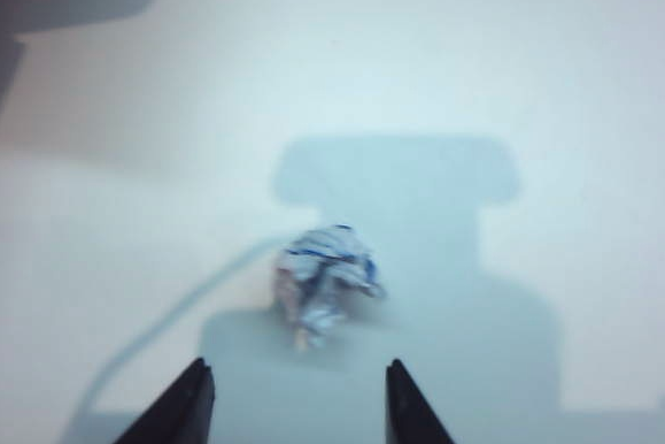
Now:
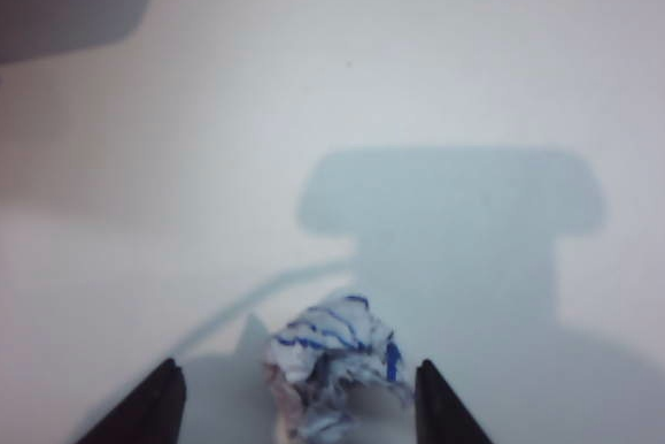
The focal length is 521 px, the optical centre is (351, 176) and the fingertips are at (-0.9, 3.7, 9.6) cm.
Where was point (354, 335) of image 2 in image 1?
[345, 248]
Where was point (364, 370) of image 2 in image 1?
[350, 274]
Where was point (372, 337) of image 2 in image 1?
[357, 252]
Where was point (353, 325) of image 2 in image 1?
[344, 242]
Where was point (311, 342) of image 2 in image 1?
[314, 251]
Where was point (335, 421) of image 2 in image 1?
[329, 312]
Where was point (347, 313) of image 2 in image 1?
[338, 235]
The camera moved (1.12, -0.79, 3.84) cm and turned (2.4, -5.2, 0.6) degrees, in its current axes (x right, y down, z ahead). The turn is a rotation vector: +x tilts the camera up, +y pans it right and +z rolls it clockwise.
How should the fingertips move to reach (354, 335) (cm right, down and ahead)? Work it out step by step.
Match in image 1: (345, 248)
Lens distortion: small
Corrected for the turn = (345, 248) rotated by (-2.4, 5.2, -0.6) degrees = (393, 270)
Parallax in y = 270 - 335 = -65 px
Pixels from centre = 270 - 176 = 94 px
Depth = (focal length * move down - pixels from centre * move ahead) / parallax = (521 * (-0.79) - 94 * 3.84) / (-65) = (-411.59 - 360.96) / (-65) = -772.55 / (-65) = 11.9 cm
Right of the camera = (x - centre x) * depth / focal length = (354 - 351) * 11.9 / 521 = 0.1 cm
Down from the camera = (y - centre y) * depth / focal length = (335 - 176) * 11.9 / 521 = 3.6 cm
From the fingertips = (right, down, depth) - fingertips = (0.1, 3.6, 11.9) - (-0.9, 3.7, 9.6) = (1.0, -0.1, 2.3) cm
Between the fingers? no
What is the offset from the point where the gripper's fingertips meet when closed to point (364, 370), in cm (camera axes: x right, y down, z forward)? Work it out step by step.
Match in image 1: (350, 274)
Lens distortion: small
Corrected for the turn = (350, 274) rotated by (-2.4, 5.2, -0.6) degrees = (399, 297)
Parallax in y = 297 - 370 = -73 px
Pixels from centre = 297 - 176 = 121 px
Depth = (focal length * move down - pixels from centre * move ahead) / parallax = (521 * (-0.79) - 121 * 3.84) / (-73) = (-411.59 - 464.64) / (-73) = -876.23 / (-73) = 12.0 cm
Right of the camera = (x - centre x) * depth / focal length = (364 - 351) * 12.0 / 521 = 0.3 cm
Down from the camera = (y - centre y) * depth / focal length = (370 - 176) * 12.0 / 521 = 4.5 cm
From the fingertips = (right, down, depth) - fingertips = (0.3, 4.5, 12.0) - (-0.9, 3.7, 9.6) = (1.2, 0.8, 2.4) cm
Between the fingers? no
